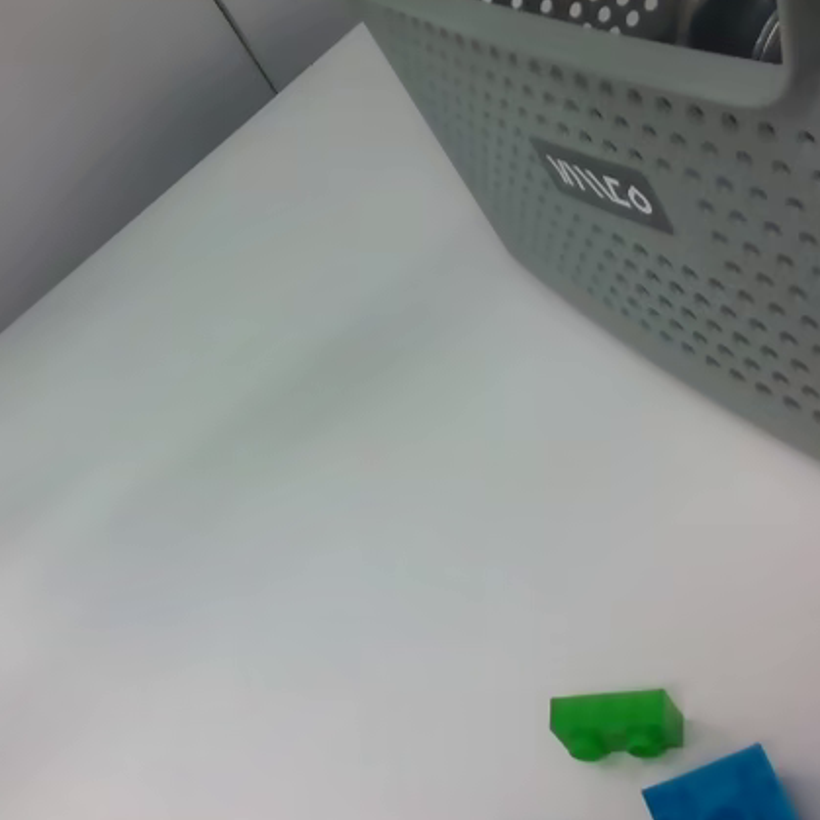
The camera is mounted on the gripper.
**Longest side of the block at (640, 723) — how long? Tell me briefly.**
3.3 cm end to end.

**What's the actual width across the block at (640, 723)? Tell me briefly.**
Probably around 1.5 cm.

**How far is the block at (640, 723) from where the picture was taken? Tell me briefly.**
Roughly 30.7 cm from the viewpoint.

